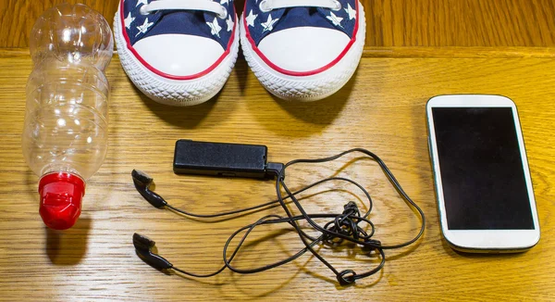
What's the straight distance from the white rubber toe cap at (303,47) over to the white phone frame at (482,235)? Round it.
21 cm

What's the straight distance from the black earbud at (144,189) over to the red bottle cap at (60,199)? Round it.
8 cm

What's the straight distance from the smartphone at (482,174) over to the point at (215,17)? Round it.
26 cm

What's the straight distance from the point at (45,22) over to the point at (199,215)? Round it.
22 cm

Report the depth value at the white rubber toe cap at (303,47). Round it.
66 cm

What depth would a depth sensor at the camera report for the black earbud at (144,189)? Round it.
66 cm

